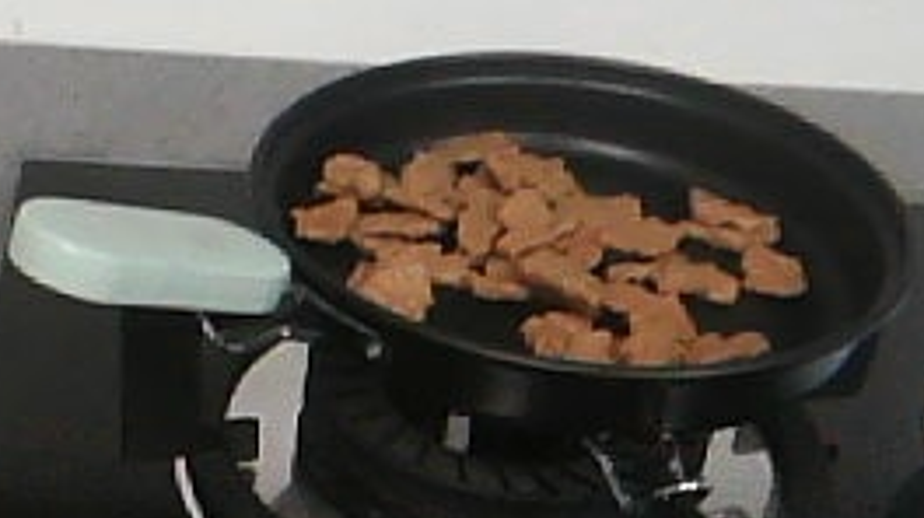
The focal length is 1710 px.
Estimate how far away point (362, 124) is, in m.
0.477
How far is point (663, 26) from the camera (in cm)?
69.1
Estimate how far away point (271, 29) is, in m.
0.689
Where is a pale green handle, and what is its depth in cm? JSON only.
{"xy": [89, 250], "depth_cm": 33.4}
